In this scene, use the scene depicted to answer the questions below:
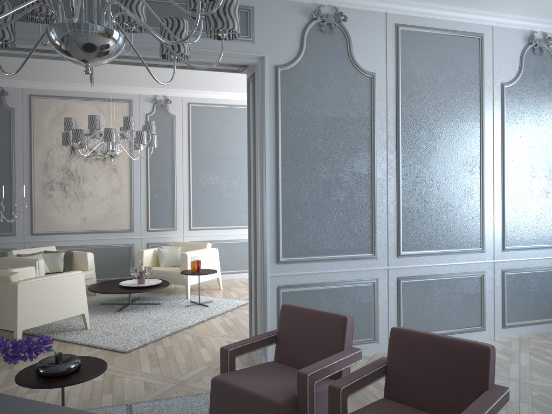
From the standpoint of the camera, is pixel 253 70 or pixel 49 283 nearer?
pixel 253 70

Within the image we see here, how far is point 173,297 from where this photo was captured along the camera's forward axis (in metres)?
5.80

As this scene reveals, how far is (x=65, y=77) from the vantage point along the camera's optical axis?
601cm

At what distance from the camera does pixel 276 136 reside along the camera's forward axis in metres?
3.46

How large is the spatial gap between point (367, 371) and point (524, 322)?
2.74 meters

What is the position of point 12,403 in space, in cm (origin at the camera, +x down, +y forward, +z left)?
(87, 203, 112)

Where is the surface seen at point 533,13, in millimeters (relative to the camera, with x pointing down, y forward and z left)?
(-1553, 4002, -2160)

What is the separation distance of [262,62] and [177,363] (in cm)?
230

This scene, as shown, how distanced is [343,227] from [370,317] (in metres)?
0.74

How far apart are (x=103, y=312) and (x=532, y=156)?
4.46 meters

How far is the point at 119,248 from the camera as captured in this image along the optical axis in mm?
6600

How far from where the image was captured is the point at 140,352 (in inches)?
150

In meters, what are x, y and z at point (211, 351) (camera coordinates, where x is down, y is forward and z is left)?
(1.22, 3.80, 0.52)

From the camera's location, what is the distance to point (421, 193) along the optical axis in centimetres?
384

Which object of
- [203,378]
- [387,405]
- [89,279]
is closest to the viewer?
[387,405]

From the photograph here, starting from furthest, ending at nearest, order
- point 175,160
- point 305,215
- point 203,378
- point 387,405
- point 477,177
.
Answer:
point 175,160
point 477,177
point 305,215
point 203,378
point 387,405

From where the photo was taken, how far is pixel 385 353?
371 cm

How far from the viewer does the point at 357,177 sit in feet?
12.0

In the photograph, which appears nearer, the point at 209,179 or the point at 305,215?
the point at 305,215

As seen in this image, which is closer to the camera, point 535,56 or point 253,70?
point 253,70

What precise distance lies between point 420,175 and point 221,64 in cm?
179

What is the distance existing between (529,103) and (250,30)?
2.55m

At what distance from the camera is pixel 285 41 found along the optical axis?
3483mm
